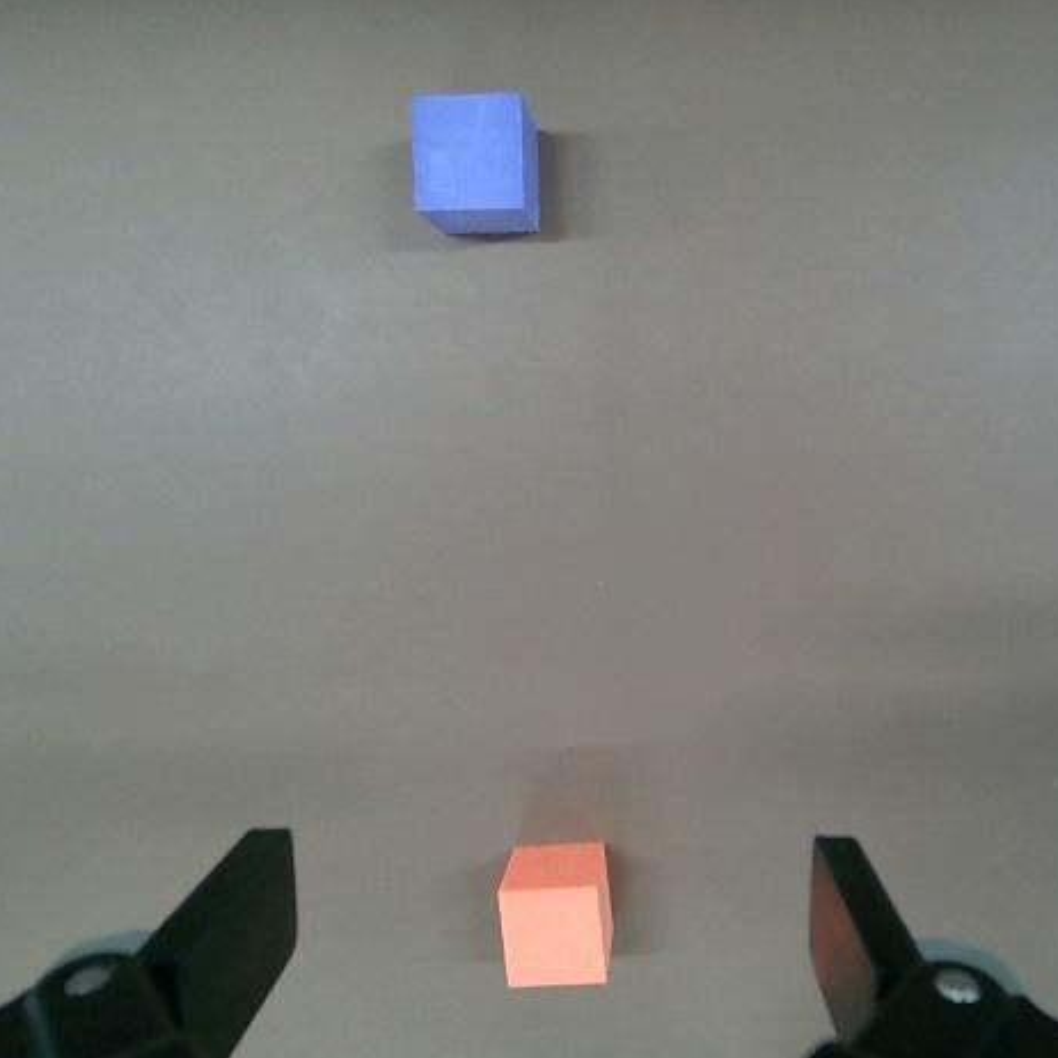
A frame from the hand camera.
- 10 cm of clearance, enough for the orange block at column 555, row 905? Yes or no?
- Yes.
